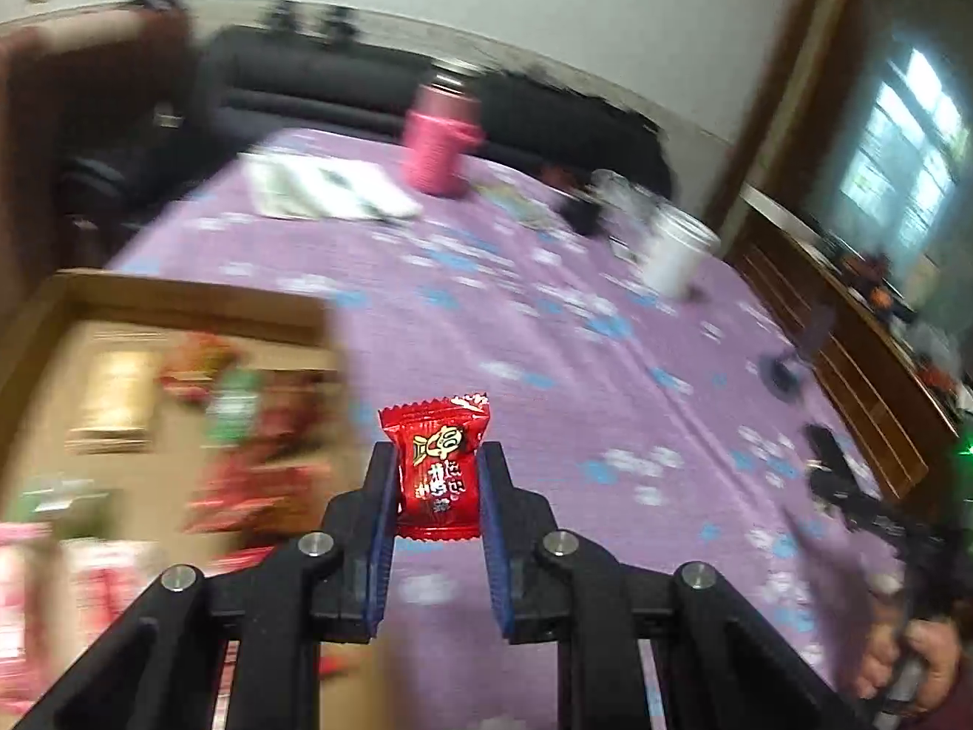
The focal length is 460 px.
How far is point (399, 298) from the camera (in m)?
0.399
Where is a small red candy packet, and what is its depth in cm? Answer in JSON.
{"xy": [438, 475], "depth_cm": 11.5}
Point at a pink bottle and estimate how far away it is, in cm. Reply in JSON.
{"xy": [438, 143], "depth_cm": 55.3}
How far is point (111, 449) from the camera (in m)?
0.197
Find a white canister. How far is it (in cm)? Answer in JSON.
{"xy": [676, 251], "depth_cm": 53.2}
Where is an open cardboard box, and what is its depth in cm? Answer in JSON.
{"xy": [72, 299], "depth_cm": 24.3}
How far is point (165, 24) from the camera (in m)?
1.097
